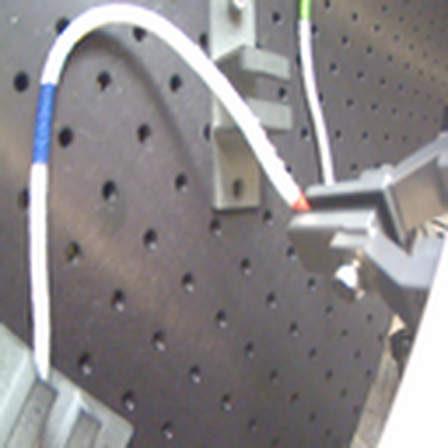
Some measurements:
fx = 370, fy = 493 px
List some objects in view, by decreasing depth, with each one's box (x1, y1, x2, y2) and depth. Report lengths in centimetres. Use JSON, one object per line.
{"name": "gray slotted block", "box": [0, 326, 35, 448], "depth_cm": 11.2}
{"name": "gray slotted block", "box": [7, 382, 56, 448], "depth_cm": 9.9}

